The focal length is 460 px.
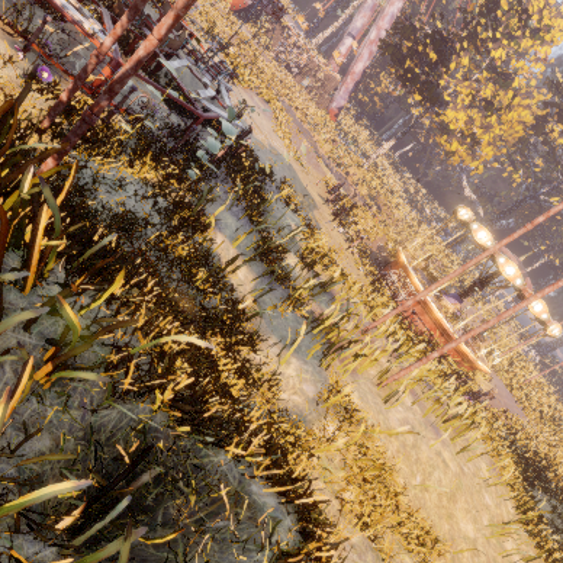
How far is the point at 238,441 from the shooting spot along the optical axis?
5.41 metres

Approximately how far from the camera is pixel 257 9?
1782 inches

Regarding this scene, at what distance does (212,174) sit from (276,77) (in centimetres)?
3081

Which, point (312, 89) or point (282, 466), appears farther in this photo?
point (312, 89)

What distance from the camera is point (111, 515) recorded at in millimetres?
3531

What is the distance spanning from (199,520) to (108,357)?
199 centimetres

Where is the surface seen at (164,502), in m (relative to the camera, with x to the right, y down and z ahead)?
(-1.24, 2.34, 4.78)

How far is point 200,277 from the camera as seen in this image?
9.21 m

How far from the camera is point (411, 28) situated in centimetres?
3834

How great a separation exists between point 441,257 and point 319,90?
22140 millimetres

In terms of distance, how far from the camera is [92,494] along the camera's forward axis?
172 inches

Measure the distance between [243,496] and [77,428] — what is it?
6.27 feet

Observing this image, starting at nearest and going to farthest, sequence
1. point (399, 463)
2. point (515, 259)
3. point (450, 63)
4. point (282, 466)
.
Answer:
1. point (282, 466)
2. point (399, 463)
3. point (515, 259)
4. point (450, 63)

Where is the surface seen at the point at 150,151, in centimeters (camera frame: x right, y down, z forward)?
(-310, -302, 1072)

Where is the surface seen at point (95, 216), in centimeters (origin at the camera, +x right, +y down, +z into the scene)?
(-284, -97, 688)

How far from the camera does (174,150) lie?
11.8 meters

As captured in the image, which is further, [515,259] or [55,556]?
[515,259]

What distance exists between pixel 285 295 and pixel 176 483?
8074 mm

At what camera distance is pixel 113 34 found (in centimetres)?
722

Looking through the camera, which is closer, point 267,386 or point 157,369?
point 157,369

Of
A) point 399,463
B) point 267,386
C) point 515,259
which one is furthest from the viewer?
point 515,259

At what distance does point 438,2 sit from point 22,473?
81.3 metres

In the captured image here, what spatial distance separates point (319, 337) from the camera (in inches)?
479
